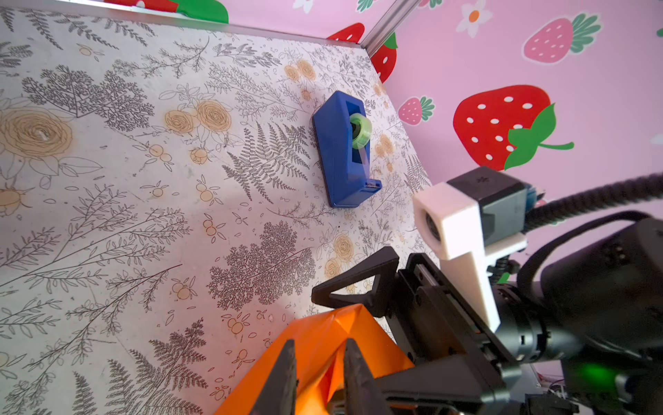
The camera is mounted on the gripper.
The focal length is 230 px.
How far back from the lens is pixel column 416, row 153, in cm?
Close to 60.1 cm.
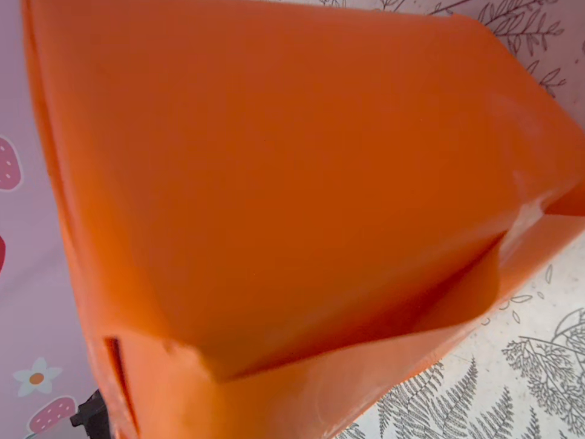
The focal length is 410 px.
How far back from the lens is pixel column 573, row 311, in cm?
Close to 13.2 cm.
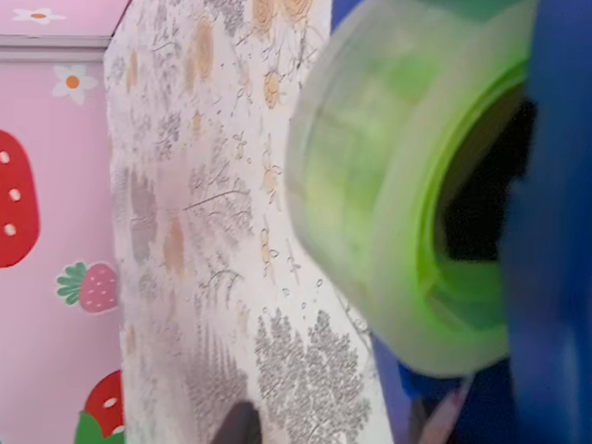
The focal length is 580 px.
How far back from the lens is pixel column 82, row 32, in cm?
Close to 82.9 cm.
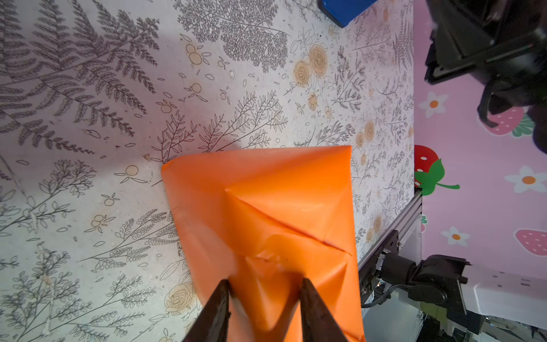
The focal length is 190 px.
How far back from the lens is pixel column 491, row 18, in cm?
Close to 18.2 cm.
